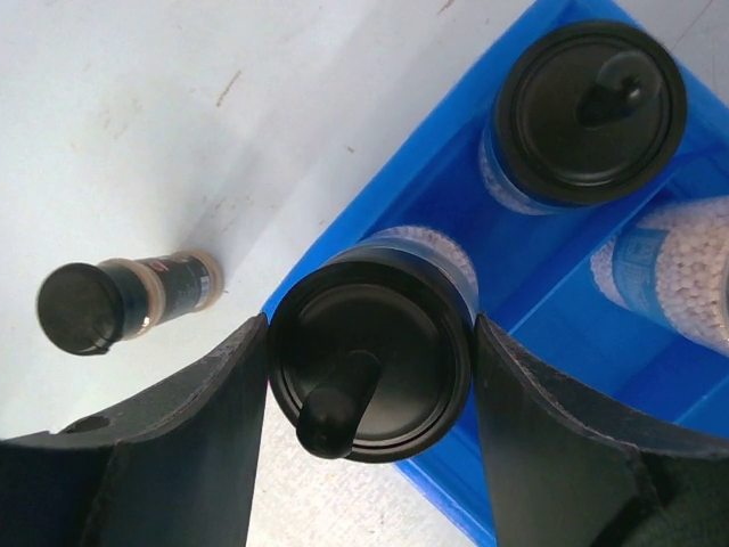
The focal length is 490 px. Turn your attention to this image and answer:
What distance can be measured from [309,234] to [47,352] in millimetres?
204

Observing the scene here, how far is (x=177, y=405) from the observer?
83 millimetres

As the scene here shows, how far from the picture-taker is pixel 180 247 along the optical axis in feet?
1.03

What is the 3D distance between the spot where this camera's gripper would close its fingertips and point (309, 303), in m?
0.02

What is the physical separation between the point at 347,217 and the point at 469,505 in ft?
0.45

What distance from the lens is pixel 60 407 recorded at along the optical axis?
343 mm

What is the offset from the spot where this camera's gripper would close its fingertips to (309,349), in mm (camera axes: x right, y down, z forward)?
(-18, 5, -9)

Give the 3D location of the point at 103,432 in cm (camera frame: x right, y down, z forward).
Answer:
(-3.6, 2.2, 6.8)

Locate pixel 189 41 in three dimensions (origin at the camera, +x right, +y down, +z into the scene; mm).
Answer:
(-106, -140, 298)

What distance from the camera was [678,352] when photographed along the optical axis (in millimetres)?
256

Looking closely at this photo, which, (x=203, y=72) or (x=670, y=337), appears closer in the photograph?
(x=670, y=337)

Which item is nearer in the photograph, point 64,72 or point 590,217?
point 590,217

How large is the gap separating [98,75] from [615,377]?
36.2 cm

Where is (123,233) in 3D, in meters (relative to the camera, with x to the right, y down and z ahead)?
(-0.155, -0.026, 0.320)

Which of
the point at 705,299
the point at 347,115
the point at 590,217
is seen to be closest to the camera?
the point at 705,299

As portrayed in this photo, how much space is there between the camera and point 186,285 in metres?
0.27

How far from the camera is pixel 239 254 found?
308mm

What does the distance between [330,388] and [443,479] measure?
0.444ft

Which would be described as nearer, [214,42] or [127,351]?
[214,42]

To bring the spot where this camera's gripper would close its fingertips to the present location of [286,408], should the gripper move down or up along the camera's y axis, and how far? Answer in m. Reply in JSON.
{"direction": "down", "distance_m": 0.023}

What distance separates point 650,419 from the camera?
0.07m

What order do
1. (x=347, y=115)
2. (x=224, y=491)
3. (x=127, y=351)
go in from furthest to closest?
1. (x=127, y=351)
2. (x=347, y=115)
3. (x=224, y=491)

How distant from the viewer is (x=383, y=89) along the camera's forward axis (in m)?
0.28

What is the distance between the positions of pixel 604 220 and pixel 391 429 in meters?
0.16

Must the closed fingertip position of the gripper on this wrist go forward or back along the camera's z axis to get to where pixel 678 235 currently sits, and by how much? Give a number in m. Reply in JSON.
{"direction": "forward", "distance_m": 0.022}

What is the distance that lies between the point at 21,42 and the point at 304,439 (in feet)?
1.14

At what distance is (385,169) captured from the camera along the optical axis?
0.21 metres
